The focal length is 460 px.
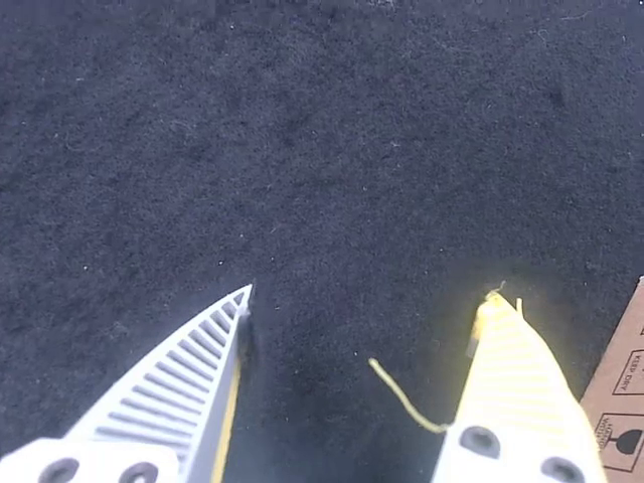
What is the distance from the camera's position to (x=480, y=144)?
223mm

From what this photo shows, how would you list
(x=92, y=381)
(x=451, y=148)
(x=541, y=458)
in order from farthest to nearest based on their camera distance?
(x=451, y=148) → (x=92, y=381) → (x=541, y=458)

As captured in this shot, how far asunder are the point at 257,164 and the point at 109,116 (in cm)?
6.3

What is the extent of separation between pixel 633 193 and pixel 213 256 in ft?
0.690

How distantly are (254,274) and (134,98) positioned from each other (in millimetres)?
91

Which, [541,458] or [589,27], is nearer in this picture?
[541,458]

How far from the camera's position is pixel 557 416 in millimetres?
85

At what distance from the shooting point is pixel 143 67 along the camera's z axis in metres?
0.200

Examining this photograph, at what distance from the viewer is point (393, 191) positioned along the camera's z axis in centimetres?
20.5

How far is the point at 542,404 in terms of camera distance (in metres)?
0.089

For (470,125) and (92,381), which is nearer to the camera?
(92,381)

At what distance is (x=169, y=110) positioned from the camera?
195 millimetres

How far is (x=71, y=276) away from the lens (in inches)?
6.55

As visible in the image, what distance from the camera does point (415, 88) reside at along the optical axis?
0.742 feet

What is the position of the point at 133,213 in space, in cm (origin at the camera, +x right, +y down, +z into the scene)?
(-6.9, -0.9, 17.8)

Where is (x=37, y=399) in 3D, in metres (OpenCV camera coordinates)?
(-0.090, 0.054, 0.152)

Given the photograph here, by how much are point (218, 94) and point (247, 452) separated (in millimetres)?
146

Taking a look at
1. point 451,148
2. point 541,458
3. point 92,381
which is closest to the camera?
point 541,458

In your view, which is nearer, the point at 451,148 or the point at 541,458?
the point at 541,458

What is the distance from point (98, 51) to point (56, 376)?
0.134 metres

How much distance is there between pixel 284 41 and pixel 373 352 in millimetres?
149

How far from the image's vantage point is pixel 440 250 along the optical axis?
0.659 ft

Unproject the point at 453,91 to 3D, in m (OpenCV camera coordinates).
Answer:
(0.071, -0.073, 0.230)
